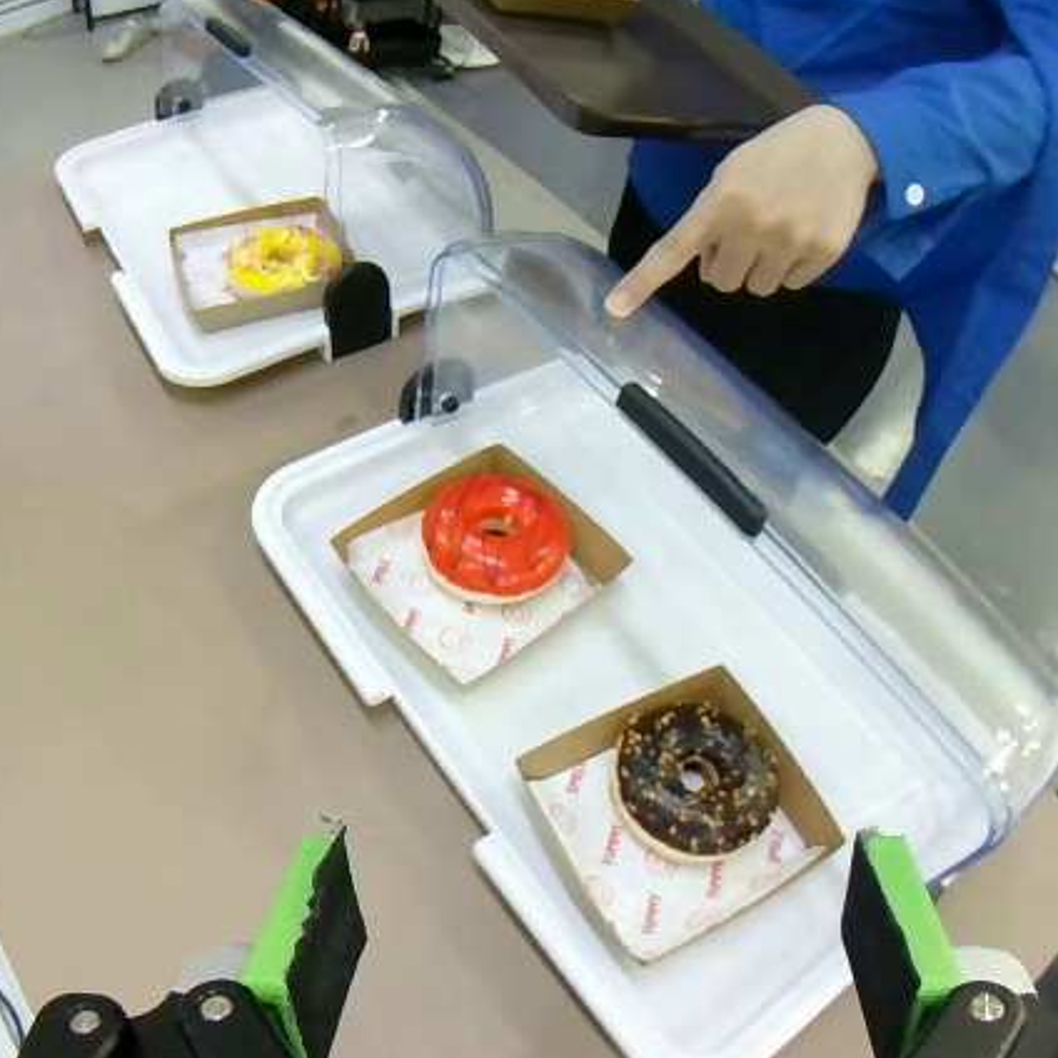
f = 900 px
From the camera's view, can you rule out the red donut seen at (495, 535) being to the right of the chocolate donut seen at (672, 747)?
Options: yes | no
yes
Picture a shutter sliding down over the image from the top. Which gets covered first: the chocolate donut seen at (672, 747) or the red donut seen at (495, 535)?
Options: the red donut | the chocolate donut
the red donut
